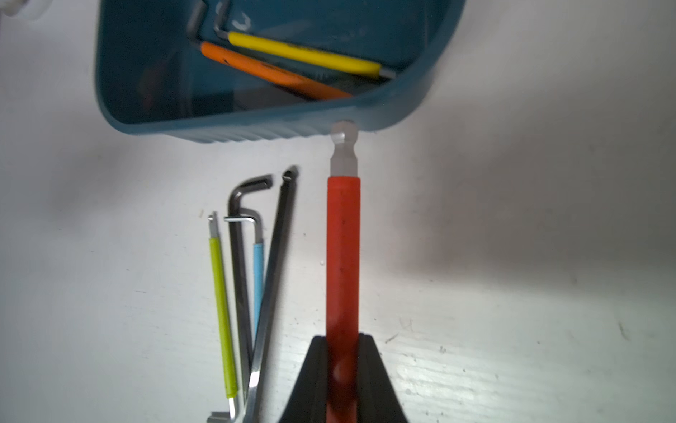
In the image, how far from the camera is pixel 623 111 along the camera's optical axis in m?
0.129

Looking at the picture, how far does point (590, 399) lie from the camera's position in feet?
0.422

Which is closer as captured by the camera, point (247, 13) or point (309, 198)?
point (309, 198)

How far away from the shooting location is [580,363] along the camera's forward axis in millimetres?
130

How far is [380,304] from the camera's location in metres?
0.166

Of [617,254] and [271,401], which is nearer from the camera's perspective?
[617,254]

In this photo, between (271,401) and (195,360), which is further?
(195,360)

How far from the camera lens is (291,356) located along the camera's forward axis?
187mm

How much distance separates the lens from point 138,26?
19.5 cm

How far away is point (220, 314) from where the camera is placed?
20.3cm

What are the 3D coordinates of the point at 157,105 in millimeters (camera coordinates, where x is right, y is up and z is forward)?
(-153, 84, 205)

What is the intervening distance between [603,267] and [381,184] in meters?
0.128

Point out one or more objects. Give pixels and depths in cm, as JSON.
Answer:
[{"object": "red hex key", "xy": [342, 256], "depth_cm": 8.2}]

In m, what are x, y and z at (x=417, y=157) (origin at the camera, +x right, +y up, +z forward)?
(0.053, 0.034, 0.162)

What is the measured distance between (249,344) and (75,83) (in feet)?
1.186

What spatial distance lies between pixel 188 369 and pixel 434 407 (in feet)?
0.677

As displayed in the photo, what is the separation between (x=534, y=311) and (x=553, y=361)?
0.026 m

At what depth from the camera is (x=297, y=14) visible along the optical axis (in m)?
0.192
